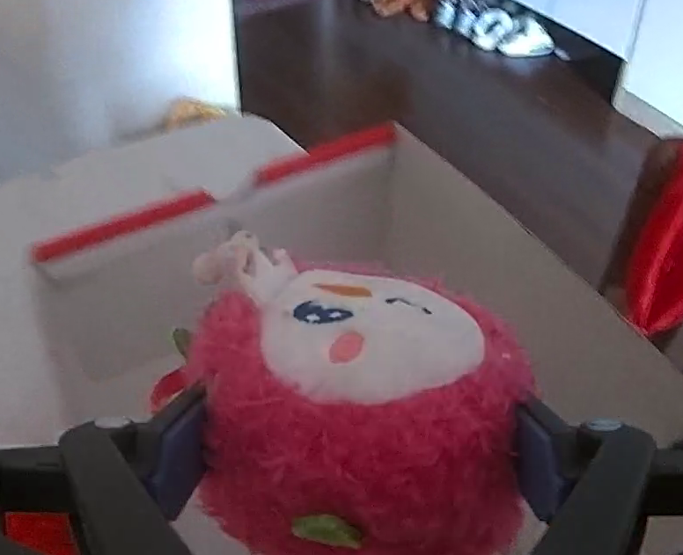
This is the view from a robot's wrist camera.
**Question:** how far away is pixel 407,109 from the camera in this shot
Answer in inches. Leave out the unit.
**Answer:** 75.2

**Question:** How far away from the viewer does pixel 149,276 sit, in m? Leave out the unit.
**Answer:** 0.317

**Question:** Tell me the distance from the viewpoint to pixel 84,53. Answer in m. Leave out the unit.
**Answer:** 1.116

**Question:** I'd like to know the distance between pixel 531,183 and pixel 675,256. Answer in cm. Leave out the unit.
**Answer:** 117.3

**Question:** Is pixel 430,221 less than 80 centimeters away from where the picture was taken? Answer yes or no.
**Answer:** yes

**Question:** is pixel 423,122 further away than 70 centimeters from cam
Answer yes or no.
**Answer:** yes

